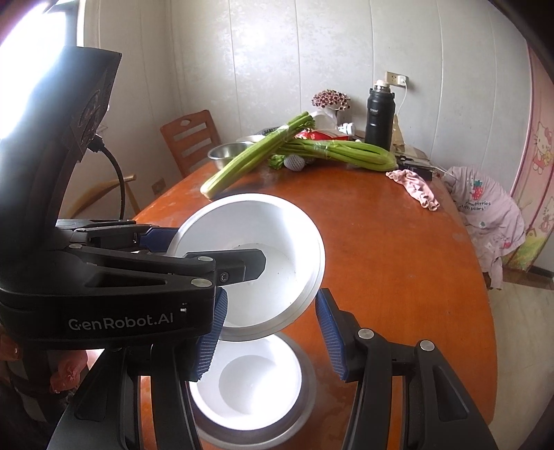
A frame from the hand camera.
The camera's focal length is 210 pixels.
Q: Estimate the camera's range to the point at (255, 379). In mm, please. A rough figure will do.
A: Roughly 201 mm
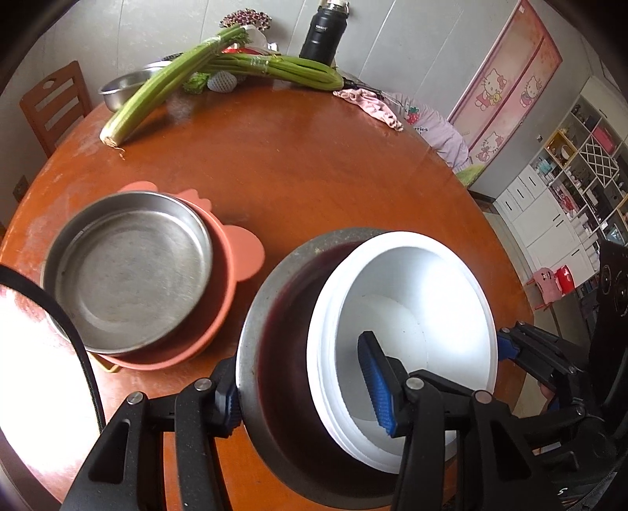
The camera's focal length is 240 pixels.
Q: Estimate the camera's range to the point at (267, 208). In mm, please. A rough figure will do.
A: Roughly 236 mm
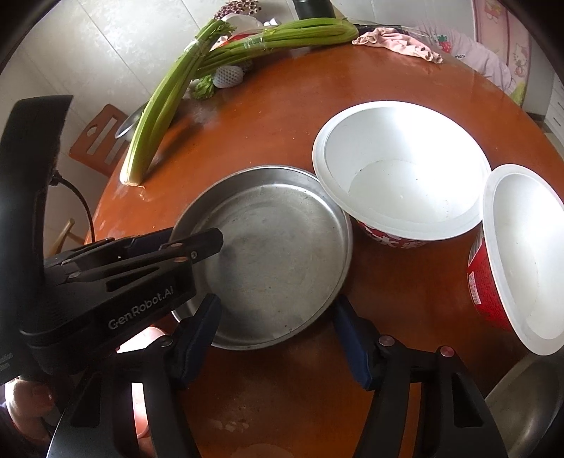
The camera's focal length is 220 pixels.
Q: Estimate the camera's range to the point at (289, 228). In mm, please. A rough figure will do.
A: Roughly 155 mm
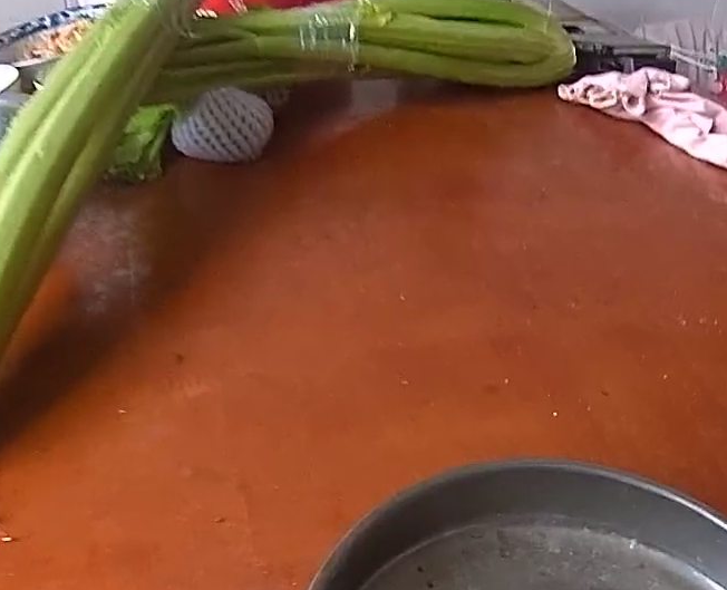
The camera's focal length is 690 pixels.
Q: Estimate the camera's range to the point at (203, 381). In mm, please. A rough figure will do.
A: Roughly 278 mm
